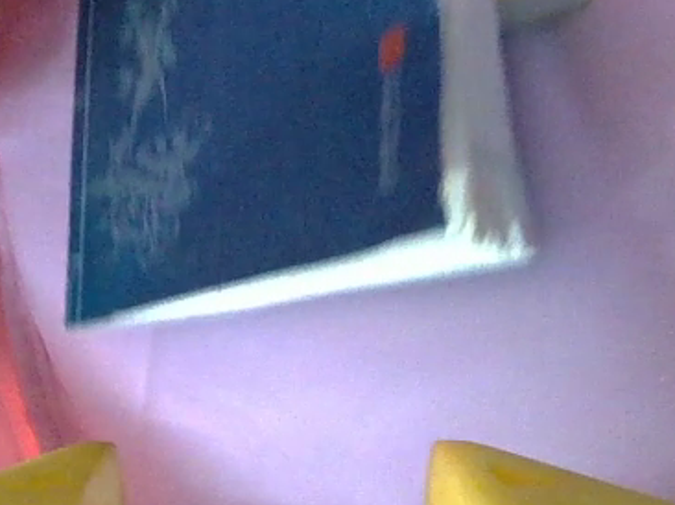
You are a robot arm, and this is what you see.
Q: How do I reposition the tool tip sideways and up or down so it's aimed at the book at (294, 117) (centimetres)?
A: Right: 0.5 centimetres, then up: 2.4 centimetres
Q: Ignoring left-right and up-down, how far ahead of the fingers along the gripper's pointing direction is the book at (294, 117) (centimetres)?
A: 7.5 centimetres
